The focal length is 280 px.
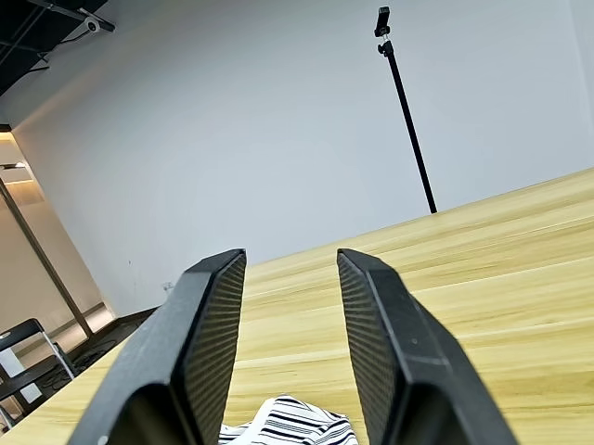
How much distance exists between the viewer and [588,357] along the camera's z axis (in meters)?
0.261

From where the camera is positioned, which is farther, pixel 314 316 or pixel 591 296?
pixel 314 316

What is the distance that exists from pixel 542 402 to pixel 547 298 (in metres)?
0.162

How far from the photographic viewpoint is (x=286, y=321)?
562 mm

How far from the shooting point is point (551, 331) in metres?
0.306

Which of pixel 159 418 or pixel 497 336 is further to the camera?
pixel 497 336

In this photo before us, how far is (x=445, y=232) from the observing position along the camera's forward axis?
26.04 inches

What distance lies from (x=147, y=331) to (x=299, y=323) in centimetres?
49.3

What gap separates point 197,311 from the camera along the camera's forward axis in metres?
0.067

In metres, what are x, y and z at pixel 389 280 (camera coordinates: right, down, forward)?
(0.024, 0.011, 0.074)

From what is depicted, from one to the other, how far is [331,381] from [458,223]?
512 millimetres

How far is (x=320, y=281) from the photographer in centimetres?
67.8

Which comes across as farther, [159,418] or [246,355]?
[246,355]

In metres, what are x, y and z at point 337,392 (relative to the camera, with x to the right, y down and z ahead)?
(0.050, 0.190, 0.348)

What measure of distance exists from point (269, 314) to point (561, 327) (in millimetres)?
474

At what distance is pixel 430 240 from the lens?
65.4 cm

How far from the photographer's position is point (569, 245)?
0.432 m

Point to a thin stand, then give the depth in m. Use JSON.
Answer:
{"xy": [406, 110], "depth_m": 0.900}
